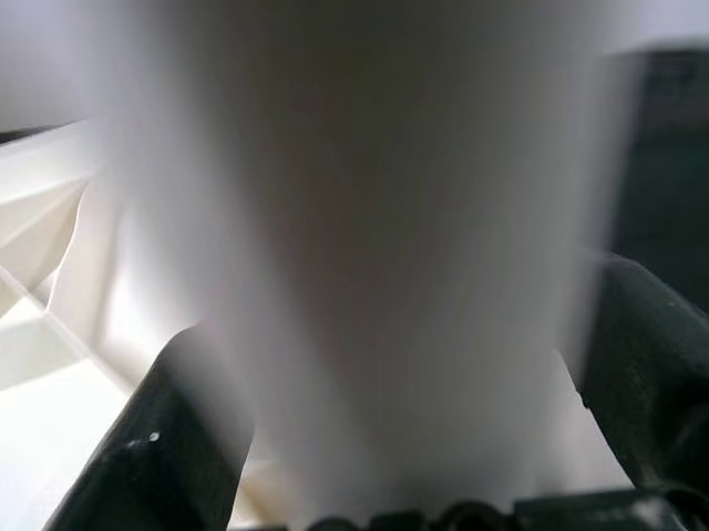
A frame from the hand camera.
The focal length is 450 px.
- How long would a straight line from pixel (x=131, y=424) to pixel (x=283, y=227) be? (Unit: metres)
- Somewhere around 0.046 m.
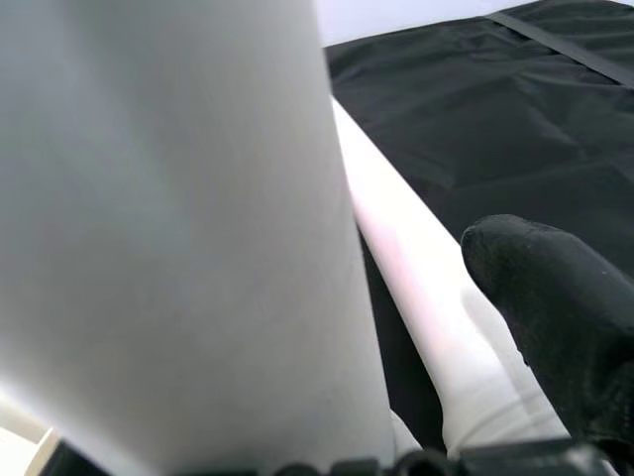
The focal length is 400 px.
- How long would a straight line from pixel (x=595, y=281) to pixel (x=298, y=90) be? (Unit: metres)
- Somewhere around 0.057 m.
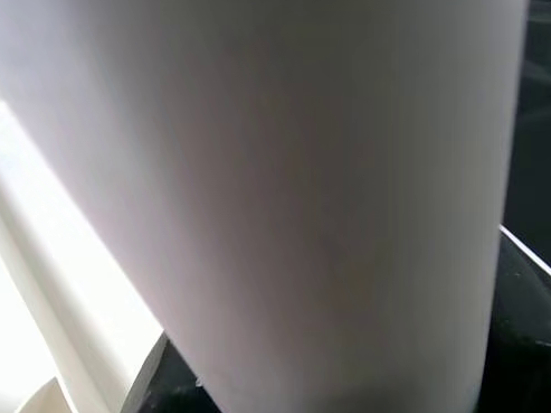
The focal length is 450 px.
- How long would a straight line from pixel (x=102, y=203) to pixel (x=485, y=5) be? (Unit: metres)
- Somewhere around 0.045 m.
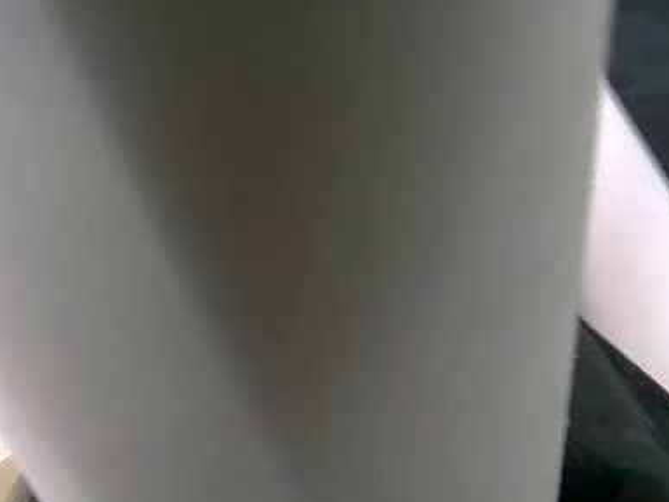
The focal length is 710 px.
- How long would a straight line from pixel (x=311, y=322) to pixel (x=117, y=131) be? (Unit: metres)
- Somewhere around 0.019 m.
